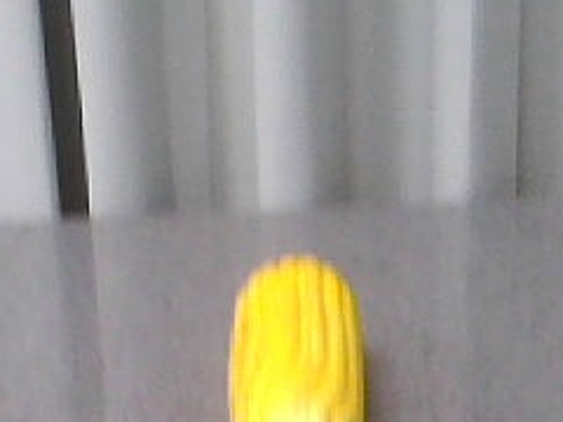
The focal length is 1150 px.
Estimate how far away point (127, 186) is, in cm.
76.7
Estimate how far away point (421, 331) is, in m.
0.539
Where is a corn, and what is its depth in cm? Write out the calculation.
Location: (296, 334)
Edge pixels: (231, 402), (362, 402)
Apparent size = 362 - 231 = 131 px
Physical size ≈ 4.4 cm
Distance from the camera = focal length * physical size / apparent size = 1150 * 4.4 / 131 = 38.6 cm
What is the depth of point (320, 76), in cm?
72.8
